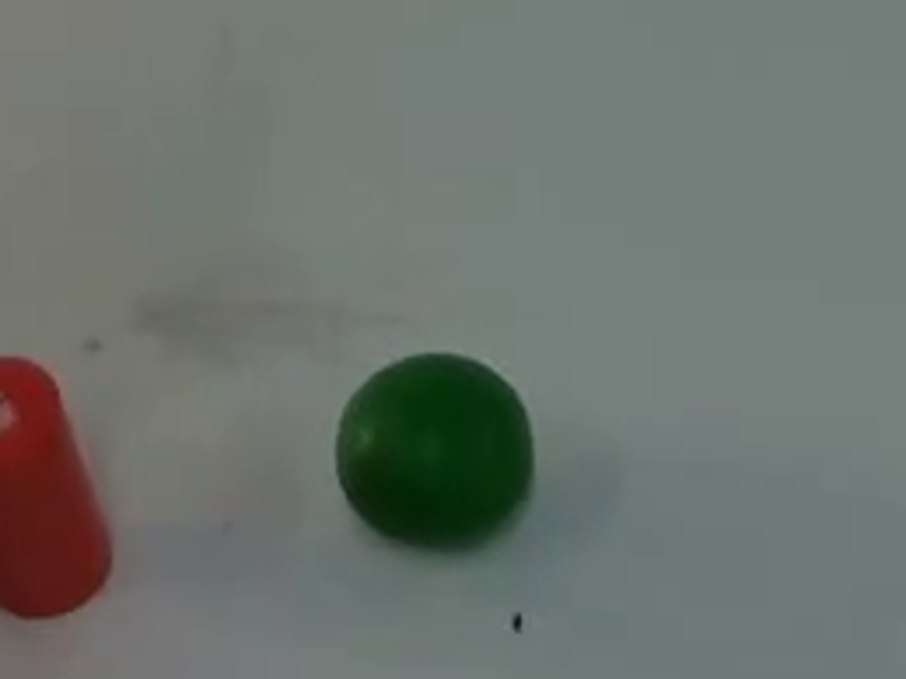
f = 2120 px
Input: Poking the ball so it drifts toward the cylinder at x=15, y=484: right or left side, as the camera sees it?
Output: right
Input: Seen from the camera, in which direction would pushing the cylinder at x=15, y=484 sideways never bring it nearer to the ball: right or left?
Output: left
